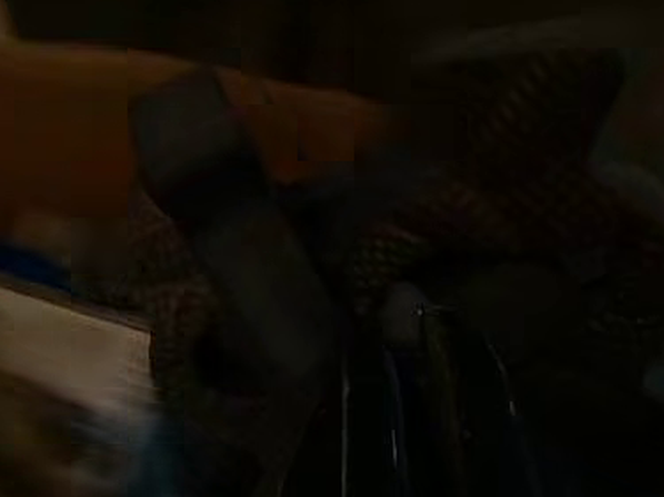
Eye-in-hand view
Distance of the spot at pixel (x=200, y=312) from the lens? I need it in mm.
Close to 133 mm.

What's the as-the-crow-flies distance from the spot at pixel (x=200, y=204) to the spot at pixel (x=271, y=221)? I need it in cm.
My estimate is 1.2 cm.

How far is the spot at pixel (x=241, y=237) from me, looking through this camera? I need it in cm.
Somewhere near 11.5 cm.

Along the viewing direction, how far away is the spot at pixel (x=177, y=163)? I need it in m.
The spot at pixel (x=177, y=163) sits about 0.116 m away.

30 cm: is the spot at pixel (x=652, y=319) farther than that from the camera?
No

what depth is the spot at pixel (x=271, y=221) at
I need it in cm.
About 11.5 cm from the camera.

